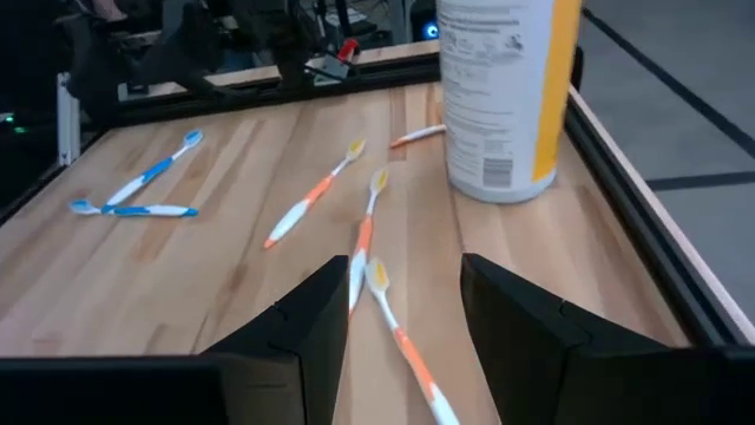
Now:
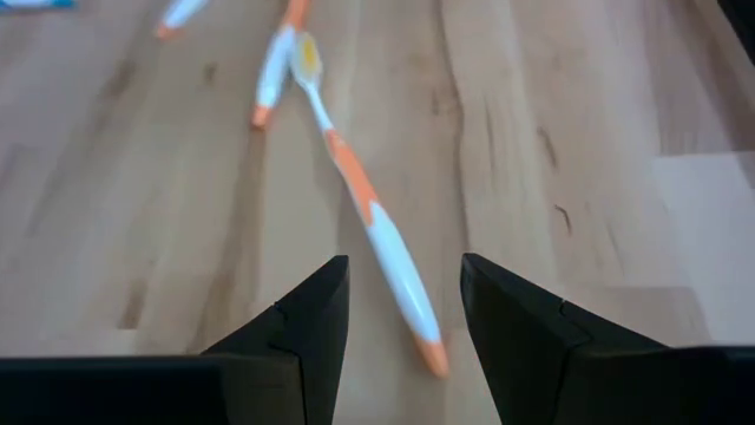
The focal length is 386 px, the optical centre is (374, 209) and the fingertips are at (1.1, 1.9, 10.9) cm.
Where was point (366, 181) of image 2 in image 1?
[423, 366]
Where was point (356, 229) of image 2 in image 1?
[420, 403]
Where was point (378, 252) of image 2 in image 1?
[437, 418]
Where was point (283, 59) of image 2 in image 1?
[360, 274]
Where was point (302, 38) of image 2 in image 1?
[373, 261]
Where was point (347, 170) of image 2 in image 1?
[412, 360]
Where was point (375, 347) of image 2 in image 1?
out of view
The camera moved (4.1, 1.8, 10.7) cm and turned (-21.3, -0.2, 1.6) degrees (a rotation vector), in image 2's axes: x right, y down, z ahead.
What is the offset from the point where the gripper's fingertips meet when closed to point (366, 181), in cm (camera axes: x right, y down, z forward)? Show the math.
Match in image 1: (423, 366)
Lens distortion: small
With the camera's turn undone = (423, 366) rotated by (21.3, 0.2, -1.6) degrees = (423, 213)
Disparity in x = 423 - 366 = 57 px
Pixels from centre = 423 - 374 = 49 px
Depth = (focal length × move right - pixels from centre × move ahead) / disparity = (386 × 4.1 - 49 × 10.7) / 57 = (1582.6 - 524.3) / 57 = 1058.3 / 57 = 18.6 cm
Right of the camera = (x - centre x) × depth / focal length = (366 - 374) × 18.6 / 386 = -0.4 cm
Down from the camera = (y - centre y) × depth / focal length = (181 - 209) × 18.6 / 386 = -1.3 cm
Offset = (right, down, depth) - fingertips = (-0.4, -1.3, 18.6) - (1.1, 1.9, 10.9) = (-1.5, -3.2, 7.7) cm
Would closing now pinch that exact spot? no
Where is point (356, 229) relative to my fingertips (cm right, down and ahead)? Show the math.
Match in image 1: (420, 403)
Lens distortion: small
With the camera's turn undone = (420, 403) rotated by (21.3, 0.2, -1.6) degrees = (420, 244)
Disparity in x = 420 - 356 = 64 px
Pixels from centre = 420 - 374 = 46 px
Depth = (focal length × move right - pixels from centre × move ahead) / disparity = (386 × 4.1 - 46 × 10.7) / 64 = (1582.6 - 492.2) / 64 = 1090.4 / 64 = 17.0 cm
Right of the camera = (x - centre x) × depth / focal length = (356 - 374) × 17.0 / 386 = -0.8 cm
Down from the camera = (y - centre y) × depth / focal length = (229 - 209) × 17.0 / 386 = 0.9 cm
Offset = (right, down, depth) - fingertips = (-0.8, 0.9, 17.0) - (1.1, 1.9, 10.9) = (-1.9, -1.0, 6.1) cm
Would closing now pinch that exact spot? no
